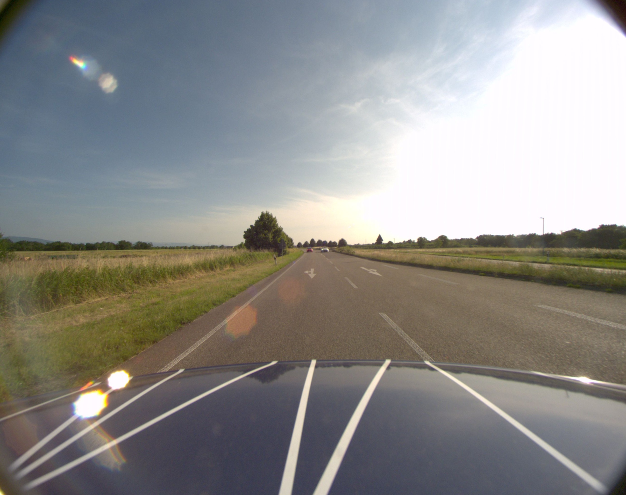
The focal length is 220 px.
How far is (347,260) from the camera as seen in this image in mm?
23790

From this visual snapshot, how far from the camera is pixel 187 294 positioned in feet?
26.5

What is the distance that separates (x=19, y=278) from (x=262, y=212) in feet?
132

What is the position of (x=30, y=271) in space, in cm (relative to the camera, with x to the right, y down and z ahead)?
(-791, 60, 613)

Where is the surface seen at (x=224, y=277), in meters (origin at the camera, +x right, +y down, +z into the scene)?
(-5.63, 1.70, 13.80)

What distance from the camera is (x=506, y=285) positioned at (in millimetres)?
8133

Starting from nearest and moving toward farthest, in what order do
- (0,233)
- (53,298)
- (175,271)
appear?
(53,298)
(175,271)
(0,233)

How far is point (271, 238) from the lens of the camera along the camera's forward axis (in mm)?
41920

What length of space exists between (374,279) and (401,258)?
920 cm

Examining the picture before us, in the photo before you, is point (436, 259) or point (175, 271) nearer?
point (175, 271)

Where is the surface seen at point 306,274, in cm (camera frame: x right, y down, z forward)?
(-50, 151, 1356)

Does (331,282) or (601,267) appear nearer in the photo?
(331,282)

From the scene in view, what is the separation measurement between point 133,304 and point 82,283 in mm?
1649

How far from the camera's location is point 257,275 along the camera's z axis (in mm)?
12971

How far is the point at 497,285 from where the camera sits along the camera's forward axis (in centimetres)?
818

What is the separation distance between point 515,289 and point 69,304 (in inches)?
556

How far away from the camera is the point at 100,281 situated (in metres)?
7.71

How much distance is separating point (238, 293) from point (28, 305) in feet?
17.0

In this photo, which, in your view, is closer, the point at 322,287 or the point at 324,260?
the point at 322,287

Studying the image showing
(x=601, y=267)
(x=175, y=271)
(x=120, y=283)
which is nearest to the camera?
(x=120, y=283)

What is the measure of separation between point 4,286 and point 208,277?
8297 millimetres

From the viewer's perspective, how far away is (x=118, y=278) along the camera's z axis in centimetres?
869

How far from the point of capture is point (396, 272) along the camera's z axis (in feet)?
42.6
